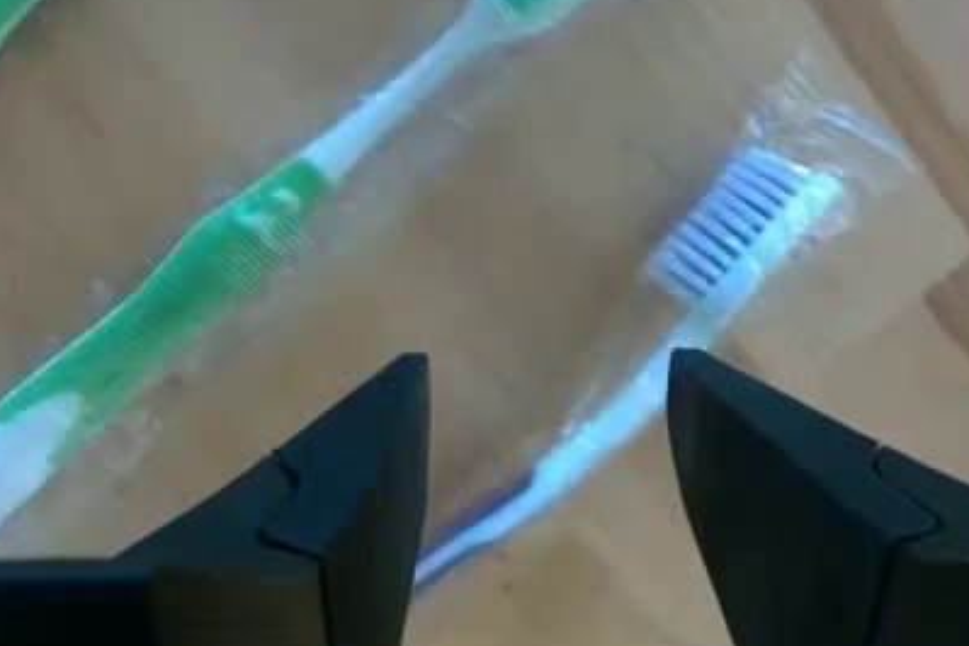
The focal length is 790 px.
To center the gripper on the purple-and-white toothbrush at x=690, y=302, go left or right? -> right
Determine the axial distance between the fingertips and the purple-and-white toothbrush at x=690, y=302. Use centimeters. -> 2.8 centimeters
